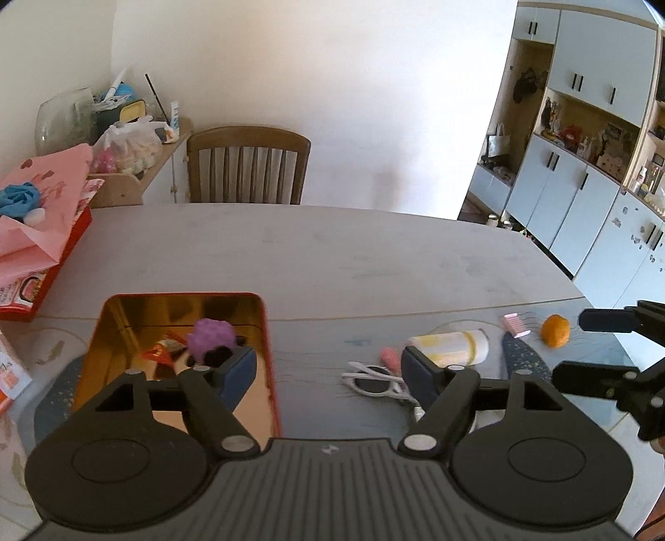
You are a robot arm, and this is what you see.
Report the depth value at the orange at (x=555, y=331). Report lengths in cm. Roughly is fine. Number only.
39
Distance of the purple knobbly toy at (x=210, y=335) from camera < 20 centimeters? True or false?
False
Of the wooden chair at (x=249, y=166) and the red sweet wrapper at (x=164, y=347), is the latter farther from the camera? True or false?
False
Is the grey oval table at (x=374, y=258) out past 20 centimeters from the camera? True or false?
True
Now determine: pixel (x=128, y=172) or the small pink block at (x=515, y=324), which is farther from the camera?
pixel (x=128, y=172)
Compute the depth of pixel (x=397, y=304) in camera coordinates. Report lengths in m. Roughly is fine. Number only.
0.44
